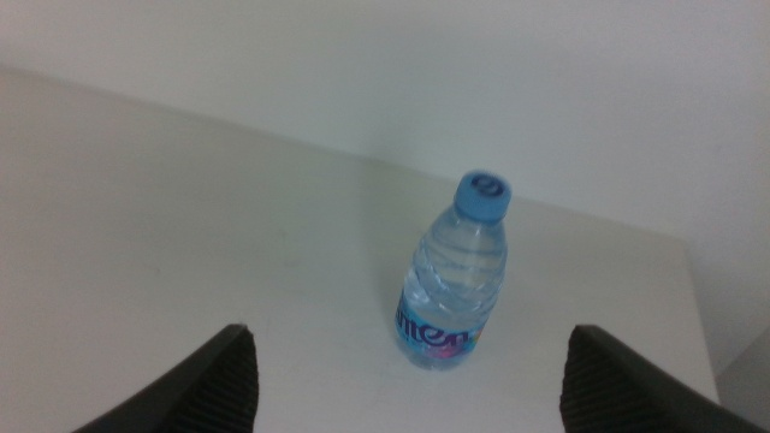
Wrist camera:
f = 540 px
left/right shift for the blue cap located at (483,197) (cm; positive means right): +5
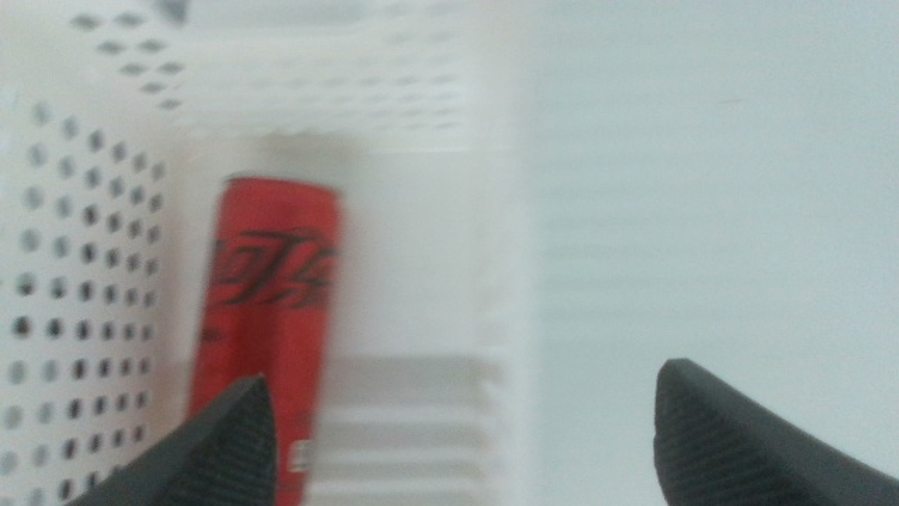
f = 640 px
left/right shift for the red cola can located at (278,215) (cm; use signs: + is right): -7
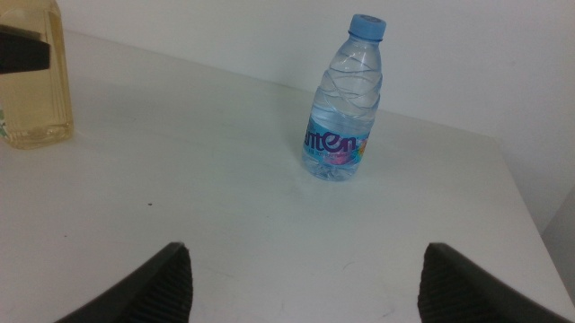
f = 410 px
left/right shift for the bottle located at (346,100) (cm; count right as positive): +5
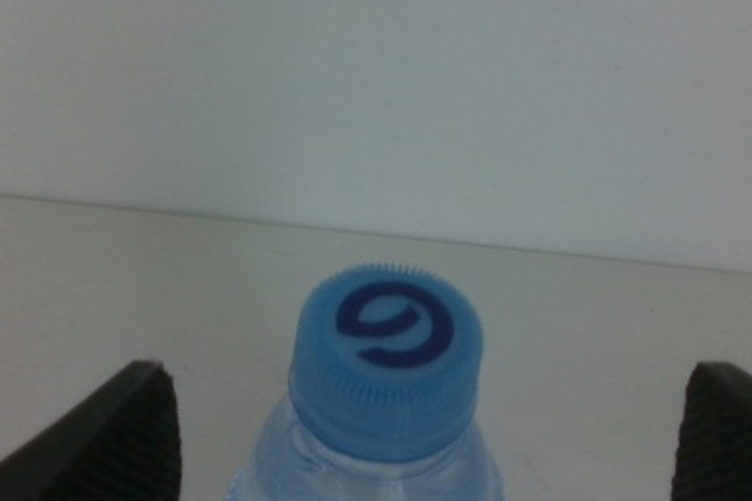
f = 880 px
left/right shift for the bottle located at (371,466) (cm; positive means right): -1
